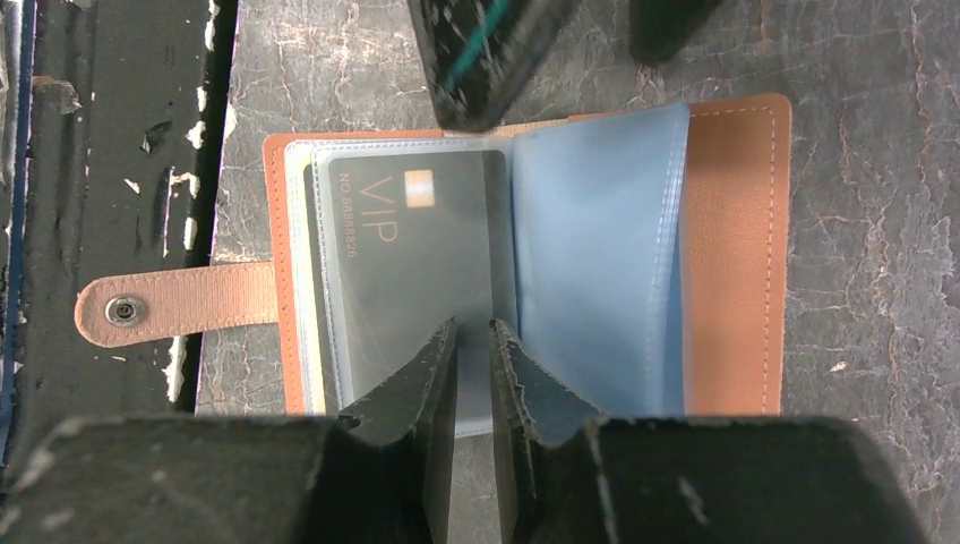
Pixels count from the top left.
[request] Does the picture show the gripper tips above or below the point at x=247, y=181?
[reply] Below
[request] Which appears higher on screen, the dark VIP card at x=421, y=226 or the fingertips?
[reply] The dark VIP card at x=421, y=226
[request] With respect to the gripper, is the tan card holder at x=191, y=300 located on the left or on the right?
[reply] Left
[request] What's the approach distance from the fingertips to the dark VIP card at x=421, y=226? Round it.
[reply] Approximately 0.02 m
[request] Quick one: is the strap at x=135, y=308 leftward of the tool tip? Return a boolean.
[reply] True
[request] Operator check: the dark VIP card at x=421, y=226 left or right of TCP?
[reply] Left
